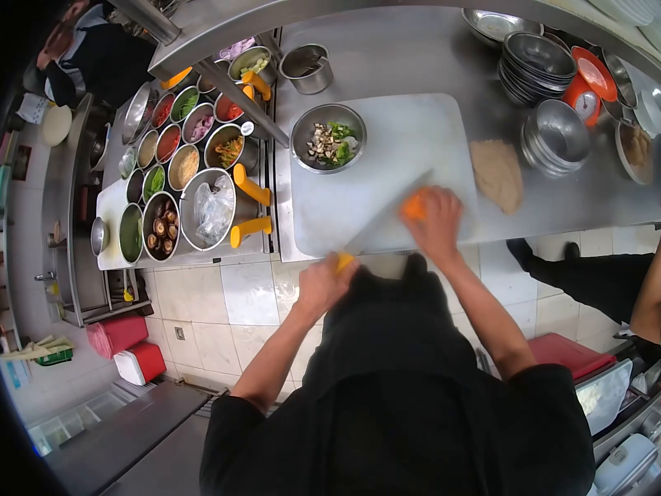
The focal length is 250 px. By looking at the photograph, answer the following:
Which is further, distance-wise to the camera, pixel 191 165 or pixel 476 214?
pixel 191 165

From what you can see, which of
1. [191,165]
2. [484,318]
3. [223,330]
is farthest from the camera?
[223,330]

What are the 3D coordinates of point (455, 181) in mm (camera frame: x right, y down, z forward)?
(259, -140, 471)

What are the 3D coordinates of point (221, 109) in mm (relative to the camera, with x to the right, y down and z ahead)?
(-294, -347, 539)

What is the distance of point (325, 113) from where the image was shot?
0.517 meters

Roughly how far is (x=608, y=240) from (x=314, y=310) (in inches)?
78.89

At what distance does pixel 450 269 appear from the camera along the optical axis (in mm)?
421

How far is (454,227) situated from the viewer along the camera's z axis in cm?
42.8

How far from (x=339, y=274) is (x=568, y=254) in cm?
152.4

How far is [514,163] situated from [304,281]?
1.709 ft

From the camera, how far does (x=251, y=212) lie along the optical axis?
0.565 metres

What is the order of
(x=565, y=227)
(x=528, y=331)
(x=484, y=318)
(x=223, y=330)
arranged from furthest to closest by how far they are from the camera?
(x=223, y=330) → (x=528, y=331) → (x=565, y=227) → (x=484, y=318)

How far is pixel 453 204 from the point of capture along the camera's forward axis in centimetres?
41.6

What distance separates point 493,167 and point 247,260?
1403 mm

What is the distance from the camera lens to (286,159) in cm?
57.7

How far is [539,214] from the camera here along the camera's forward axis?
44.9 centimetres

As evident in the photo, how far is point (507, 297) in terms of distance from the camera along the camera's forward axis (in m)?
1.163

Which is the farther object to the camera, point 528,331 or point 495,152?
point 528,331

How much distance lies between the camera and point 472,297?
375 mm

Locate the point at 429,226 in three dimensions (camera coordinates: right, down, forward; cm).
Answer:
(18.3, -4.1, 44.3)

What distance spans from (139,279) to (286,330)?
203.0cm

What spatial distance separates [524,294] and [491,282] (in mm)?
220

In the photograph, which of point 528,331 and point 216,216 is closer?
point 216,216
